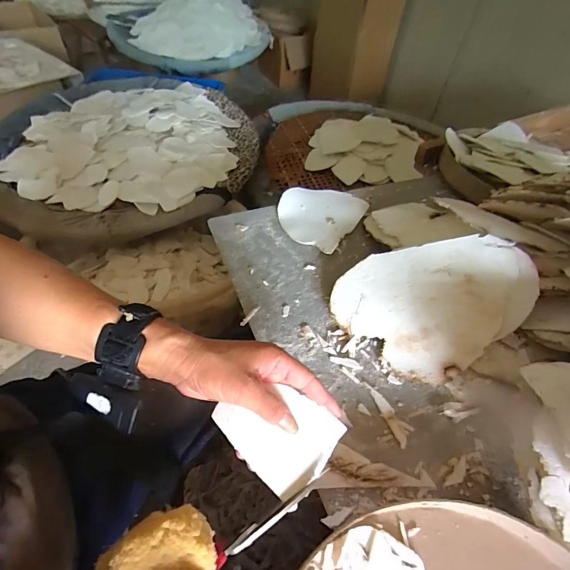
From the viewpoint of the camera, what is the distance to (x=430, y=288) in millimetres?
441

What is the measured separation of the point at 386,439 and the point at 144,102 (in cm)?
154.5

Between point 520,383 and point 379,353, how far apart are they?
15.4 cm

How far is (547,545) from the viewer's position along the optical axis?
0.31m

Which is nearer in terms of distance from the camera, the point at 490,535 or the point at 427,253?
the point at 490,535

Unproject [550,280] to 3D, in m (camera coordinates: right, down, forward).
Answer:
(0.312, -0.006, 0.425)

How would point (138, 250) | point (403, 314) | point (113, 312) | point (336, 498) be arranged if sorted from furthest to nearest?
point (138, 250)
point (403, 314)
point (336, 498)
point (113, 312)

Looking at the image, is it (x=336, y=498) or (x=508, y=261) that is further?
(x=508, y=261)

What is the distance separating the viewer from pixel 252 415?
30.9cm

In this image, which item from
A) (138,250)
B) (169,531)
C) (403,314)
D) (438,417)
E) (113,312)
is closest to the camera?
(169,531)

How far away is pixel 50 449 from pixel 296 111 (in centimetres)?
149.4

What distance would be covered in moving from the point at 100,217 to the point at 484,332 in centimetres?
94.2

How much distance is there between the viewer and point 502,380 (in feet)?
1.35

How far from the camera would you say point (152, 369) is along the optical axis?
296mm

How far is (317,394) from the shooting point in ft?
1.05

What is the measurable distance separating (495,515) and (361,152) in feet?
3.39

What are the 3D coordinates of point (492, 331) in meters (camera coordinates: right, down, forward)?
(0.236, 0.054, 0.412)

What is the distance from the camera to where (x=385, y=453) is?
1.215ft

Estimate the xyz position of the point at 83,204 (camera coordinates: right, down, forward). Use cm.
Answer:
(-56.7, -22.5, 101.7)

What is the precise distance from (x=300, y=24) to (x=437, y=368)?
101.26 inches

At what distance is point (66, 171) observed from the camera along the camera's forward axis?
106.0cm

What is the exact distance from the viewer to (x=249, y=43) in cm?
216.0

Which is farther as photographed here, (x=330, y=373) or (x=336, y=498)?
(x=330, y=373)
